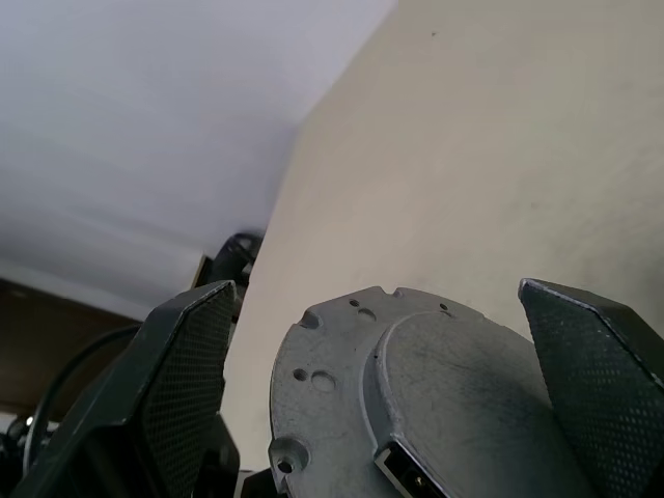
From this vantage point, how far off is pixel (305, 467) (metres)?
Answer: Maybe 0.075 m.
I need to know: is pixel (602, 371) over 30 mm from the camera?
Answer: Yes.
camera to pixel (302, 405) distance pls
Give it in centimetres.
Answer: 8.4 cm or so.
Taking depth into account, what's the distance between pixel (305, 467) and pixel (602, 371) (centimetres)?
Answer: It comes to 5.5 cm.
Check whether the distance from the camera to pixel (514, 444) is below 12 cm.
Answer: Yes.
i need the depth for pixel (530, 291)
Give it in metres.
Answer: 0.096 m.
